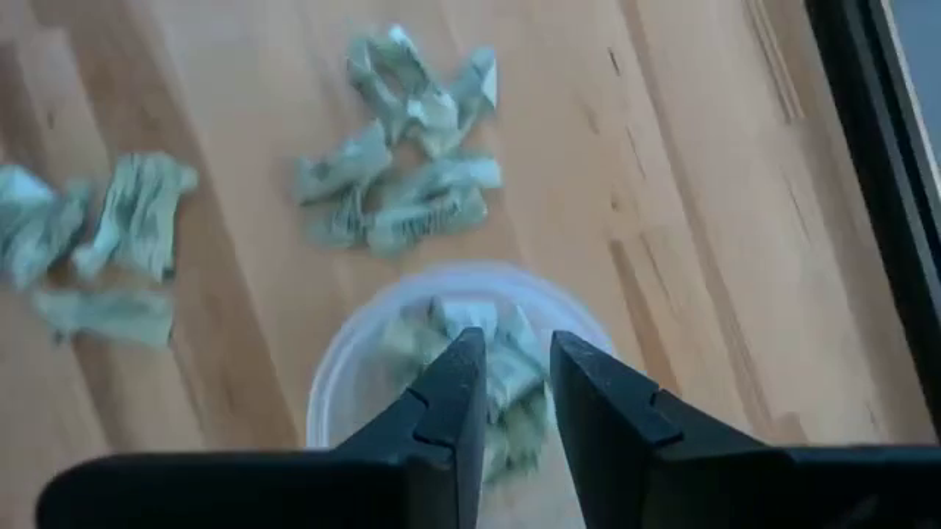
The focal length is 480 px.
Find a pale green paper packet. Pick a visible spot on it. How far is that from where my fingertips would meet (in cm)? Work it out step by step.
Where the fingertips would meet: pixel (525, 347), depth ≈ 10.9 cm
Pale green paper packet: pixel (122, 315), depth ≈ 23.0 cm
Forward = object depth − fingertip depth = 23.0 − 10.9 = 12.1 cm
Right of the fingertips ≈ -18.3 cm
Down from the fingertips ≈ 0.5 cm
Total distance = √(forward² + right² + down²) = √(12.1² + (-18.3)² + 0.5²) = 21.9 cm
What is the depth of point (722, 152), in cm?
24.7
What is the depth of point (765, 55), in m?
0.25
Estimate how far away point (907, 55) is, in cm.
23.7
